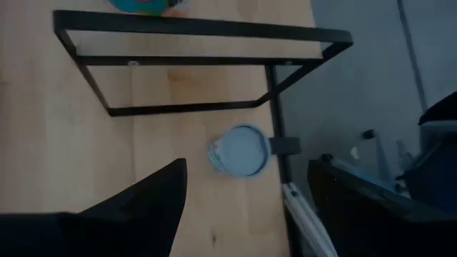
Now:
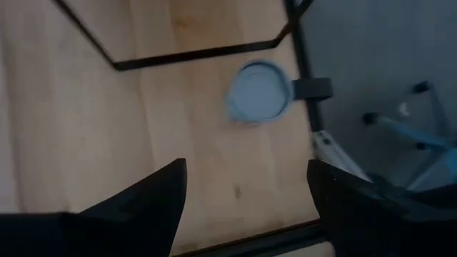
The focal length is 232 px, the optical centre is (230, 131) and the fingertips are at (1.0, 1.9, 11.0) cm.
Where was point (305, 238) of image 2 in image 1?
out of view
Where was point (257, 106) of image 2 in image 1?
[240, 163]
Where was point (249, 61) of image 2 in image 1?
[236, 124]
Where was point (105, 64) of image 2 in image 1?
[100, 108]
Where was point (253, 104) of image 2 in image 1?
[236, 161]
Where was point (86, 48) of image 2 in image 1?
[84, 92]
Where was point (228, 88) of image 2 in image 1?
[213, 141]
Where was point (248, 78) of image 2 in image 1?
[235, 138]
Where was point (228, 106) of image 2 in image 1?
[212, 157]
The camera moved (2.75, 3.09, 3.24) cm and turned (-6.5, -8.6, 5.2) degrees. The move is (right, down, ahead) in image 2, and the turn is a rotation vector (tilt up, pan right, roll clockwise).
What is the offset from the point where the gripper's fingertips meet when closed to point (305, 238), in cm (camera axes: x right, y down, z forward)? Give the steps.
Same point in image 1: out of view, so can't triangulate
Estimated depth ≈ 28.7 cm
Right of the camera ≈ 9.4 cm
Down from the camera ≈ 13.5 cm
Offset = (right, down, depth) - fingertips = (9.4, 13.5, 28.7) - (1.0, 1.9, 11.0) = (8.4, 11.6, 17.7) cm
Is that point where the fingertips would close? no
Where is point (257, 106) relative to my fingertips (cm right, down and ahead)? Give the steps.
Same point in image 1: (240, 163)
Lens distortion: small
Corrected for the turn = (240, 163) rotated by (6.5, 8.6, -5.2) degrees = (277, 134)
Parallax in y = 134 - 106 = 28 px
Pixels from centre = 134 - 131 = 3 px
Depth = (focal length * move down - pixels from centre * move ahead) / parallax = (232 * 3.09 - 3 * 3.24) / 28 = (716.88 - 9.72) / 28 = 707.16 / 28 = 25.3 cm
Right of the camera = (x - centre x) * depth / focal length = (257 - 230) * 25.3 / 232 = 2.9 cm
Down from the camera = (y - centre y) * depth / focal length = (106 - 131) * 25.3 / 232 = -2.7 cm
Offset = (right, down, depth) - fingertips = (2.9, -2.7, 25.3) - (1.0, 1.9, 11.0) = (1.9, -4.6, 14.3) cm
Is that point where the fingertips would close? no
